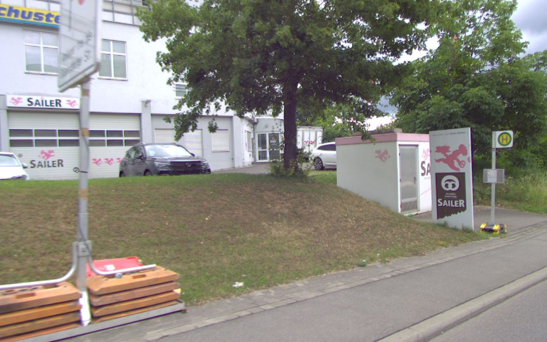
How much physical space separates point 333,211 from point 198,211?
3.00m

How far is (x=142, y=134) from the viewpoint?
23159 mm

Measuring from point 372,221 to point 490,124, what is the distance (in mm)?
11697

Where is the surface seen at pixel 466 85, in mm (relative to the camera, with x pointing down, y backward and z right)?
(-3399, -16869, 8029)

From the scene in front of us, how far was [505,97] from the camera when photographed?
19.3 metres

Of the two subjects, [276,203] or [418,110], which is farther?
[418,110]

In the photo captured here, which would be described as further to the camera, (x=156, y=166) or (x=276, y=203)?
(x=156, y=166)

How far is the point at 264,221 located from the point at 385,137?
7.37 metres

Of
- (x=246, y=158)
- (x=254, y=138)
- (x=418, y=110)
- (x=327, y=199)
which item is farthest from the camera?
(x=254, y=138)

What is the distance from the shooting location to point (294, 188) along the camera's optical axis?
911cm

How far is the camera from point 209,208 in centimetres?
721

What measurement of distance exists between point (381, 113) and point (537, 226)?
568cm

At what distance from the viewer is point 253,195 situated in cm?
826

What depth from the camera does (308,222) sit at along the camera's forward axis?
7.75 meters

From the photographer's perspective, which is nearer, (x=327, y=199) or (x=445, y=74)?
(x=327, y=199)

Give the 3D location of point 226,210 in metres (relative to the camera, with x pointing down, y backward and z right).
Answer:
(0.70, -7.36, -0.86)

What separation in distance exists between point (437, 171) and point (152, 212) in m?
7.23

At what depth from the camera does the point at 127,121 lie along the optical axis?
23.0m

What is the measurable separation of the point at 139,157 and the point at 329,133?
32080 millimetres

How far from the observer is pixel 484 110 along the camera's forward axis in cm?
1716

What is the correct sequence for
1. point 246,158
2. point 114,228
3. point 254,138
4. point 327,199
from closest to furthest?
point 114,228
point 327,199
point 246,158
point 254,138

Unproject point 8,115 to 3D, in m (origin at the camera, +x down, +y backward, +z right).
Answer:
(-2.69, -19.82, -13.21)

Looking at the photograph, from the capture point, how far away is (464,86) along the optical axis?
16877 mm
